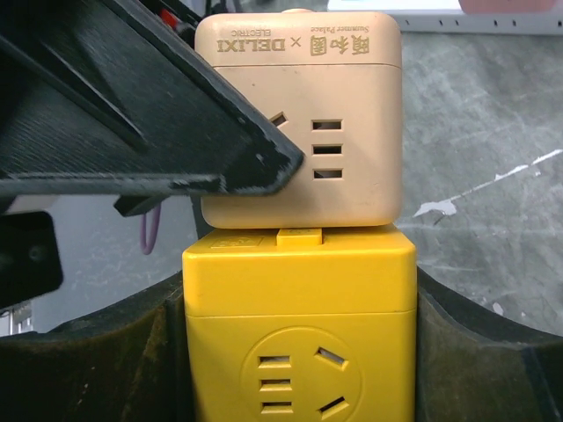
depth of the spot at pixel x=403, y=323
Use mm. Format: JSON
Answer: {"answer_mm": 91}
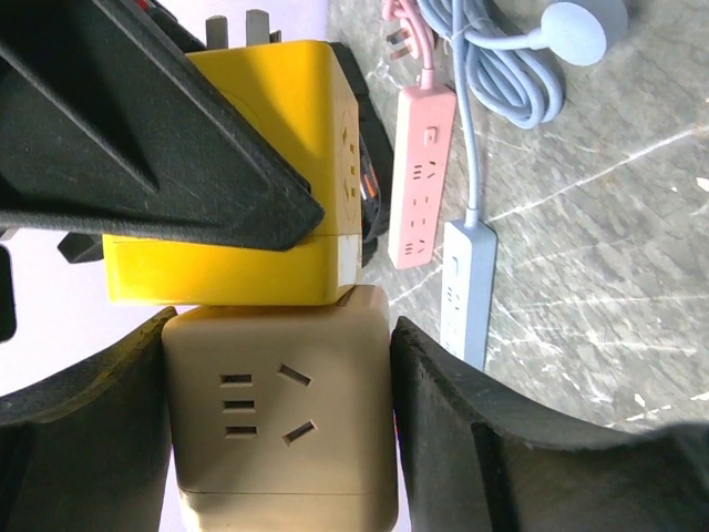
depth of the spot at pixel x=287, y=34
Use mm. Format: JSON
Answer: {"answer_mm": 705}
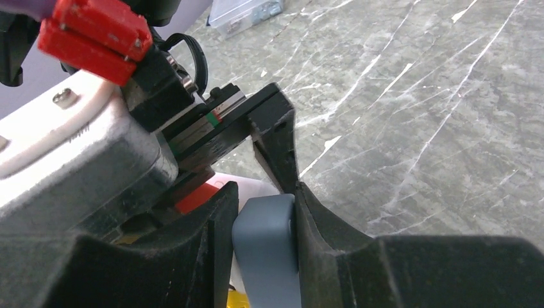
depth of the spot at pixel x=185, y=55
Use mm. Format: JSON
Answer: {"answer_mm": 584}
